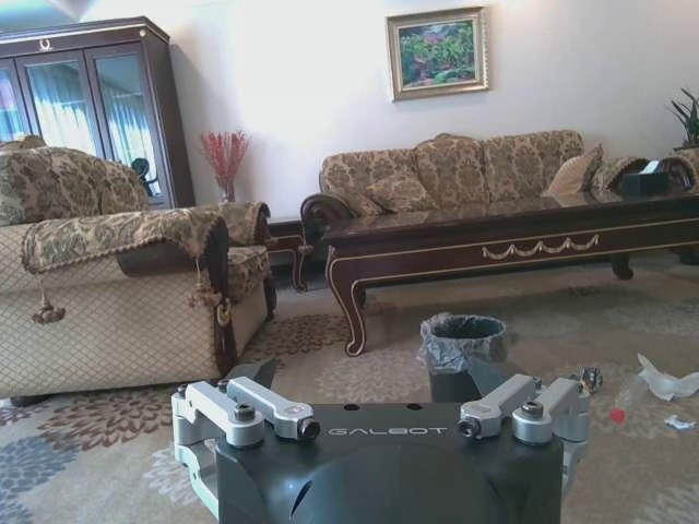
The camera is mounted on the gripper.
Query: Between the bottle at pixel (625, 399) and point (176, 350), how far is it? (Unit: cm)
Result: 141 centimeters
Query: How far apart are point (634, 234) and point (55, 15) in real space, point to point? (Unit: cm)
Result: 424 centimeters
Query: Estimate depth: point (176, 350). (Unit: cm)
Result: 152 centimeters
Query: distance from point (157, 134) to point (443, 189)? (Unit: cm)
Result: 220 centimeters
Query: Point (495, 161) — depth? (Unit: cm)
Result: 330 centimeters
Query: Depth check: is the bottle at pixel (625, 399) in front of point (634, 234) from the camera's point of view?
Result: yes
Query: Depth estimate for point (443, 189), please. (Unit: cm)
Result: 332 centimeters
Query: What is the true 3D distance from point (78, 427) to point (495, 161)? (Unit: cm)
Result: 307 centimeters
